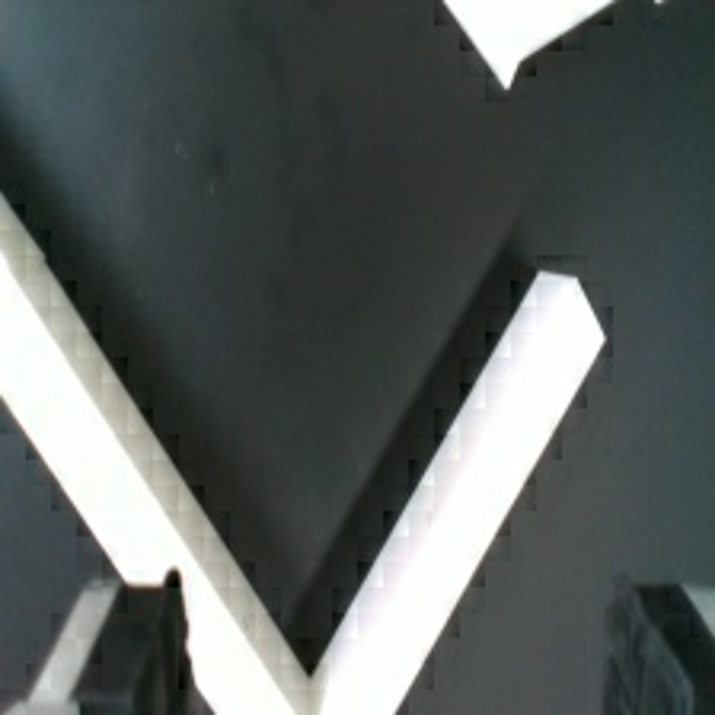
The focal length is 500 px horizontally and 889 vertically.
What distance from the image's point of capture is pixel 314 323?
221mm

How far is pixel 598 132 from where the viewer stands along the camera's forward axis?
23.6cm

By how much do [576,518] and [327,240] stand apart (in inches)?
5.70

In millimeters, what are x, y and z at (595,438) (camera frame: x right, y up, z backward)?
(114, -24, -248)

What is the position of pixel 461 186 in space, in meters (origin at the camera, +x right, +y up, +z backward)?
(0.045, 0.042, -0.228)

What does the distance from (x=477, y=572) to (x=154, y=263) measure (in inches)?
6.54

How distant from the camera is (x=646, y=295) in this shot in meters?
0.247

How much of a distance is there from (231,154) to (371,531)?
112 mm

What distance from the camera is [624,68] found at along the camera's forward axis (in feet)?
0.775

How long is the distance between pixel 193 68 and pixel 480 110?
0.124 m

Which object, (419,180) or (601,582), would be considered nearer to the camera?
(419,180)

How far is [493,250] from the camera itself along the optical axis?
232mm

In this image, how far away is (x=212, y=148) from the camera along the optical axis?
0.688 feet

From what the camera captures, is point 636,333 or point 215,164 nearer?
point 215,164

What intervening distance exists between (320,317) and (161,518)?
3.10 inches

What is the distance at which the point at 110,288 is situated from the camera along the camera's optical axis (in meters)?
0.207

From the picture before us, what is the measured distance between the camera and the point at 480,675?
9.73 inches

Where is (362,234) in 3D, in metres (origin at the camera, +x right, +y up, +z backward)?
(0.000, 0.029, -0.222)

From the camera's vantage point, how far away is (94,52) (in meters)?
0.200

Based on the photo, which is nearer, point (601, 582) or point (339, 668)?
point (339, 668)

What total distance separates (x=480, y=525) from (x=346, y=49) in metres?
0.126
